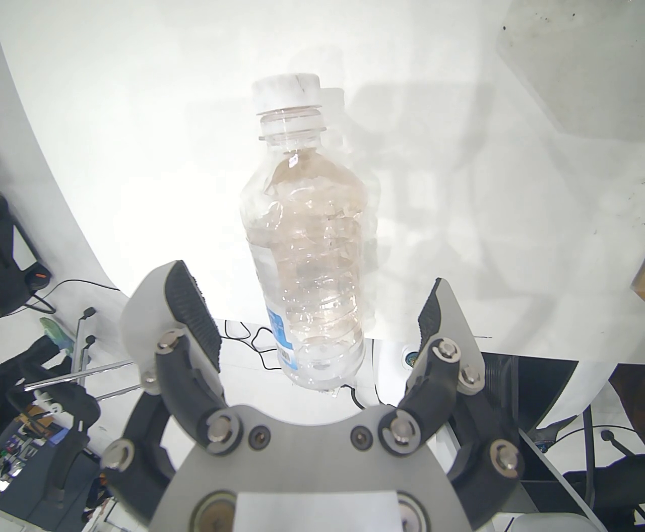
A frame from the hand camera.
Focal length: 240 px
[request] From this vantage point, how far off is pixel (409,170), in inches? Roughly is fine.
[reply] Around 5 inches.
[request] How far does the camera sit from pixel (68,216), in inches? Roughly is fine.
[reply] Approximately 42 inches.
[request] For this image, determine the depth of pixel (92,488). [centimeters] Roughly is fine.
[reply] The depth is 300 centimeters.
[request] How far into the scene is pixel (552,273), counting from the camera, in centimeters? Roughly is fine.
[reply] Its depth is about 15 centimeters.
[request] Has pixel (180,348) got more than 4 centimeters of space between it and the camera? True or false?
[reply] true
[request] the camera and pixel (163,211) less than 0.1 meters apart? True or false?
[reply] false
